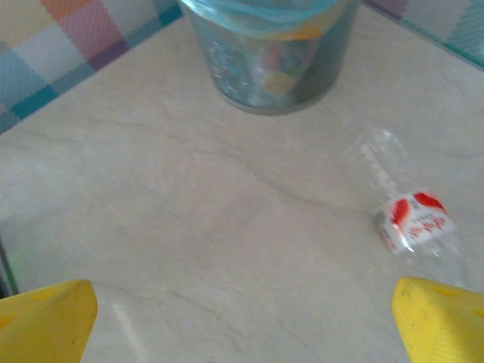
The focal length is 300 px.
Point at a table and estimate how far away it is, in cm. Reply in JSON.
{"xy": [189, 212], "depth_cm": 40.6}
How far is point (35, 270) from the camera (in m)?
0.406
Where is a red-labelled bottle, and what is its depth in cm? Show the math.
Pixel: (412, 219)
Edges: (379, 232), (437, 198)
Size in the image = √((437 - 379)² + (232 - 198)²) = 67 px
True size ≈ 6.8 cm
Depth = focal length × true size / size in the image = 300 × 6.8 / 67 = 30.4 cm
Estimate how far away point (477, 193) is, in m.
0.358
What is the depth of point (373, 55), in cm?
47.0
